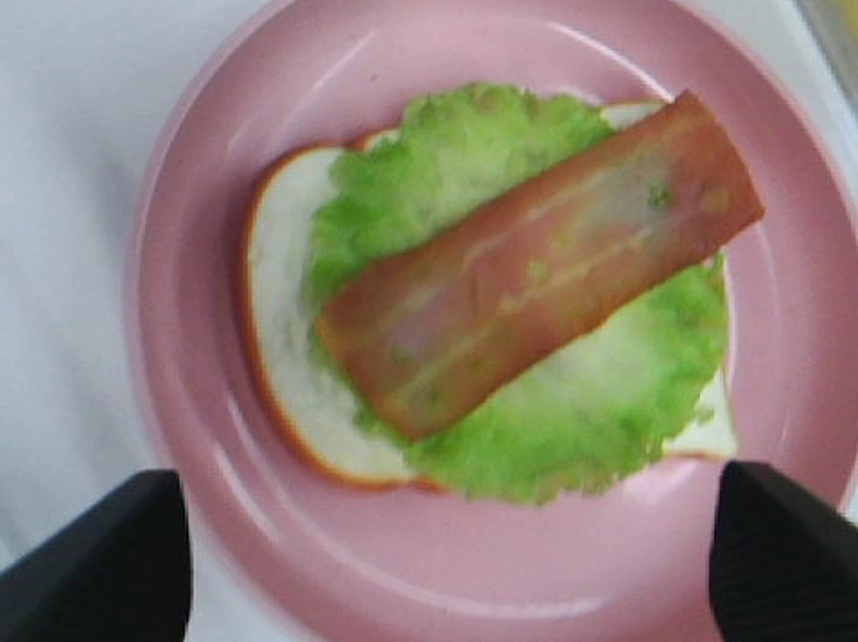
Question: What is the separation between the fingertips and the plate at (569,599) in mm? Roughly is fine.
Answer: The fingertips are 145 mm from the plate.

Question: What's the distance from my viewpoint to the pinched strip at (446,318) in mm? Roughly is fine.
Answer: That's 216 mm.

